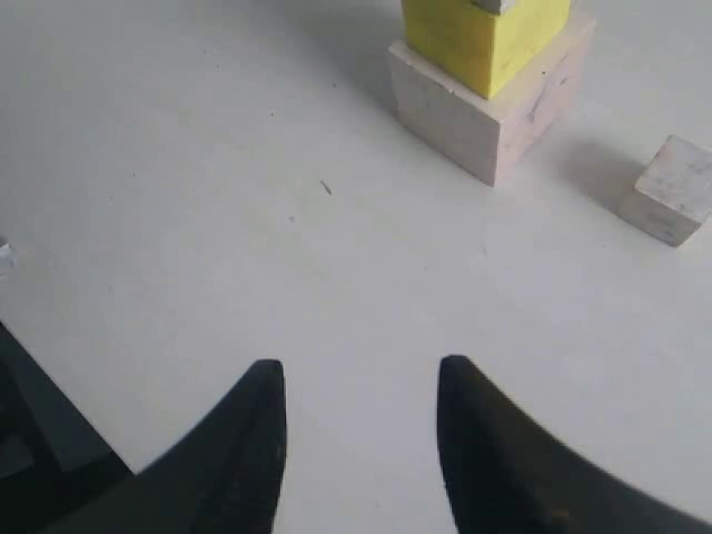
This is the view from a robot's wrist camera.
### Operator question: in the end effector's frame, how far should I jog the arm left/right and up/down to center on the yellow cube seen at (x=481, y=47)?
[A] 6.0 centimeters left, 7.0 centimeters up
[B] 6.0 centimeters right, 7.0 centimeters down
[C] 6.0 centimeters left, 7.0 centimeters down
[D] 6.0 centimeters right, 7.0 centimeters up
[D]

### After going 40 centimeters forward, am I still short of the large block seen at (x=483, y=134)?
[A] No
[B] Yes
[A]

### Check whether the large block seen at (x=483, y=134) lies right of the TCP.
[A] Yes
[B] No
[A]

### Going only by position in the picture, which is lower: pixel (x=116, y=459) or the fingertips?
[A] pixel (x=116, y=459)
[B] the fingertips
[A]

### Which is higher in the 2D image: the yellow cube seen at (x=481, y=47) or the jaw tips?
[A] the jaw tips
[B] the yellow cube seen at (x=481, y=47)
[B]

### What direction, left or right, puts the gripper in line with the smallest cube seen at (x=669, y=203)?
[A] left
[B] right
[B]

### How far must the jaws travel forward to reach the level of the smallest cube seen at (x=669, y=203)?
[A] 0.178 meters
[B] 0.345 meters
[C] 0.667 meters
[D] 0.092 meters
[A]

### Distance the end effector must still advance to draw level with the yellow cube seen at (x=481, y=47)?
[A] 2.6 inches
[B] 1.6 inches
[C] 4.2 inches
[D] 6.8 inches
[D]

